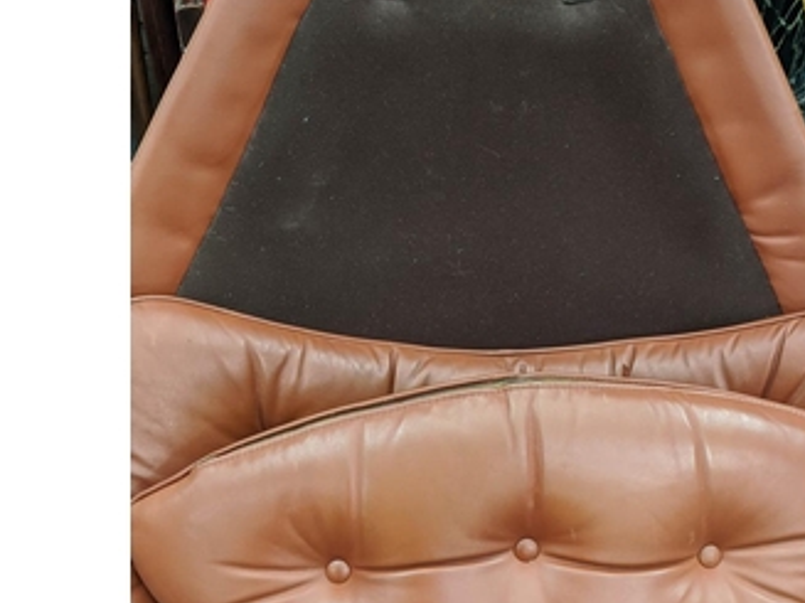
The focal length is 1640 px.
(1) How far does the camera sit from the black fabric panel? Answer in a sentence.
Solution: It's about 4.3 feet away.
